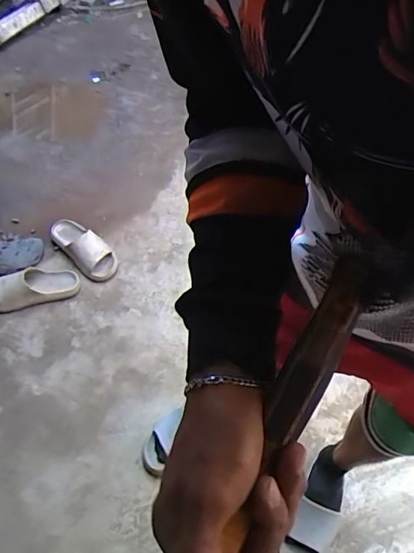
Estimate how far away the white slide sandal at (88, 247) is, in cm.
144.3
